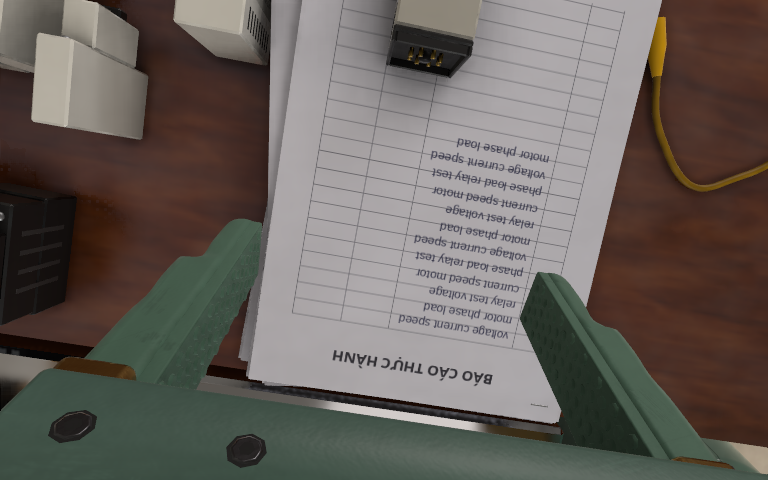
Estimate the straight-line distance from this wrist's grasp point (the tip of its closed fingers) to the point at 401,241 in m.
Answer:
0.130

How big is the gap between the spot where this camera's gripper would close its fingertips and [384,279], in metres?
0.133

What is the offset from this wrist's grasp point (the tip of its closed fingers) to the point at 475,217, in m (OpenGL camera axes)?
(0.053, 0.025, -0.129)

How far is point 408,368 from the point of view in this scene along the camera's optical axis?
293 millimetres

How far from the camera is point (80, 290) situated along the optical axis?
32.3cm

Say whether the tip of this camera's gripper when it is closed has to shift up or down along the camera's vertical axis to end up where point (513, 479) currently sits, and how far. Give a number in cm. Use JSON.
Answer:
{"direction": "down", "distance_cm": 2.0}

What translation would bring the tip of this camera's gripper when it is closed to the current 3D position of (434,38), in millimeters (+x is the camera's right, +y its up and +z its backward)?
(20, 109, -66)

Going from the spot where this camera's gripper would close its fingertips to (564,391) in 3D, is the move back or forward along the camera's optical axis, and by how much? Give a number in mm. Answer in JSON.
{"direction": "back", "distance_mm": 33}

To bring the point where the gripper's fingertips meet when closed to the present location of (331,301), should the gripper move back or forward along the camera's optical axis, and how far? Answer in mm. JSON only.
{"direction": "forward", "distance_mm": 132}

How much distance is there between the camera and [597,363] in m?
0.109

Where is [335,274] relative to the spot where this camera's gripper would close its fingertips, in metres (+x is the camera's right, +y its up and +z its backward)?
(-0.035, -0.011, -0.130)

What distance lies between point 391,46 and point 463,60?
0.037m

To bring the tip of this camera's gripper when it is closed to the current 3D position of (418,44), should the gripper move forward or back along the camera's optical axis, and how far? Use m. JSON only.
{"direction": "forward", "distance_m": 0.065}

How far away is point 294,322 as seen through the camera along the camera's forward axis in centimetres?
28.5

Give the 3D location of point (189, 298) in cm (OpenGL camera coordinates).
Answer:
(-4.4, -1.3, -10.1)

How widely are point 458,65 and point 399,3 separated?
0.150ft

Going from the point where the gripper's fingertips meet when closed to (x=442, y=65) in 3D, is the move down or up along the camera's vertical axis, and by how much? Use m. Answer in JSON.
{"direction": "up", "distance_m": 0.113}

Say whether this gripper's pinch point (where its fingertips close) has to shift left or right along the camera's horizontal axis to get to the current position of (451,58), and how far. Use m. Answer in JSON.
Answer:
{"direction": "right", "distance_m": 0.033}

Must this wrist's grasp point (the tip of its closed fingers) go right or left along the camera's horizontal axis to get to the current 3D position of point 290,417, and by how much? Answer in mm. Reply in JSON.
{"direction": "left", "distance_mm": 17}

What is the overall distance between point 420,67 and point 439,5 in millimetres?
51
